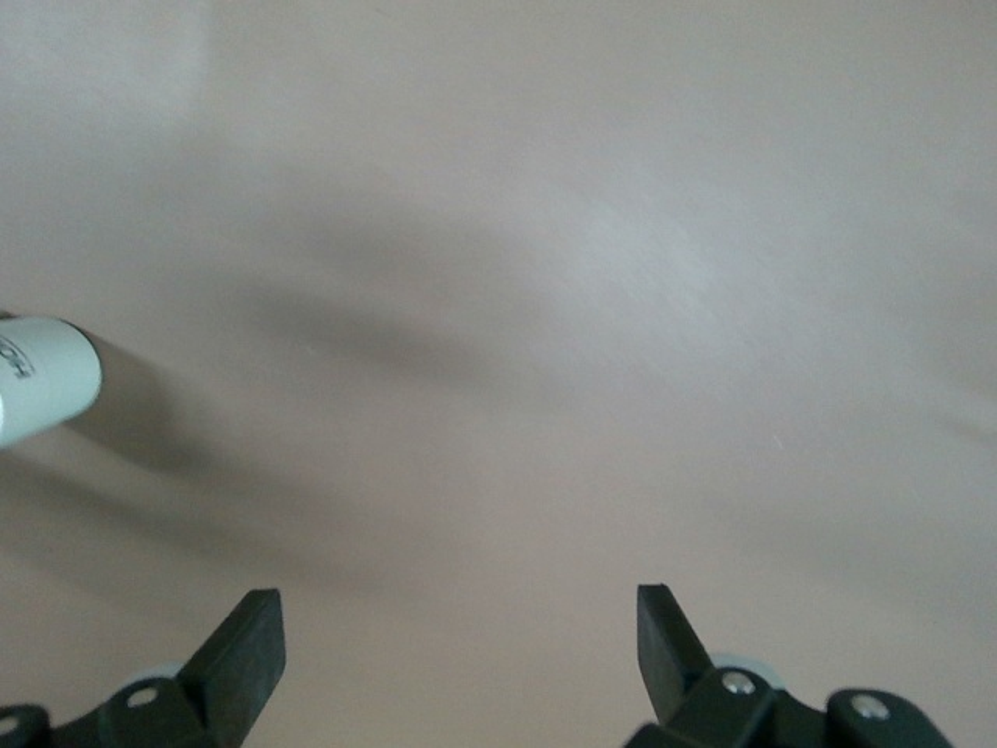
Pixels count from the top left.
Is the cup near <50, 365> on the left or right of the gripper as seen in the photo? left
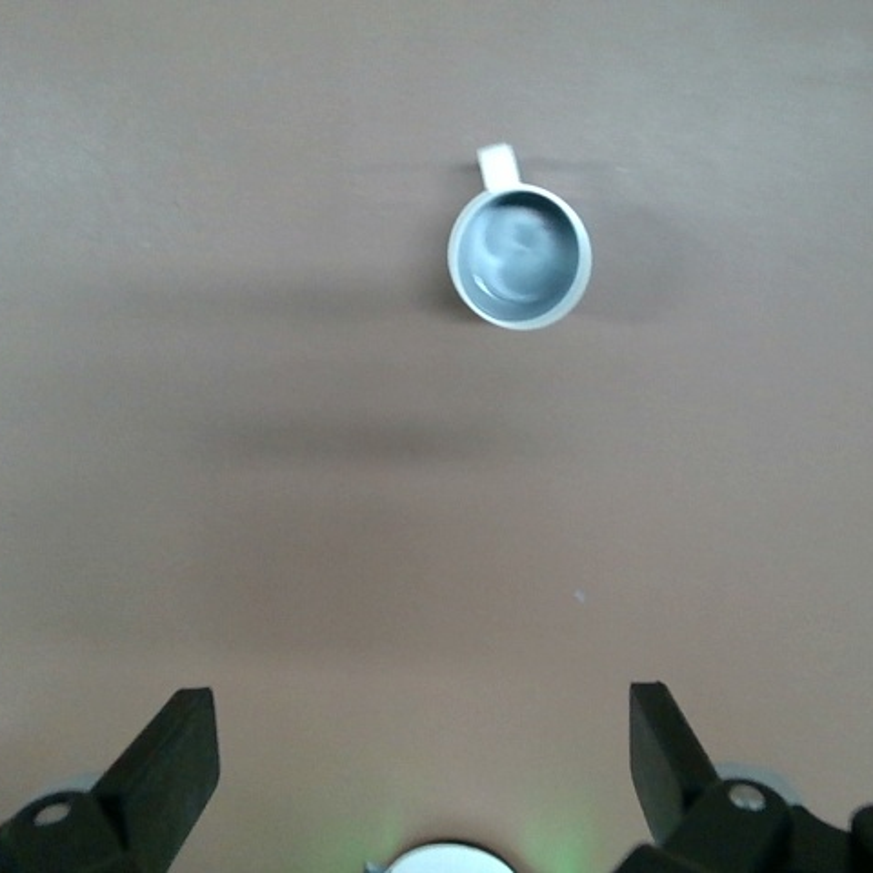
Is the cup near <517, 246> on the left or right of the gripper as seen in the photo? right
